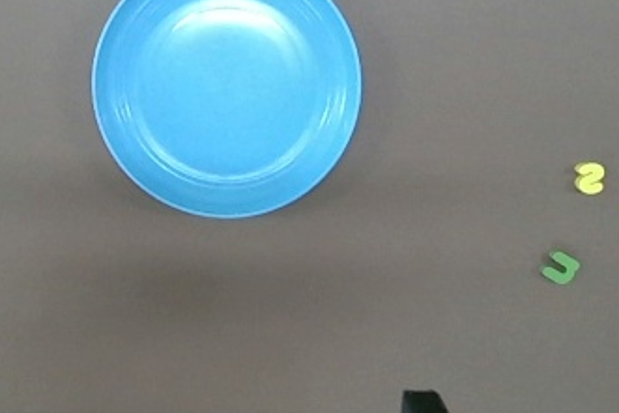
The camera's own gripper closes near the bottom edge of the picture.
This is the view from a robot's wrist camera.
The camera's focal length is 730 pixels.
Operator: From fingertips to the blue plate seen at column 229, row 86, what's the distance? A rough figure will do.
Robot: Around 398 mm
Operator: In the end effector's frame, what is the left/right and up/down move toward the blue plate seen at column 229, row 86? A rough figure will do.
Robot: 4 mm right, 63 mm up
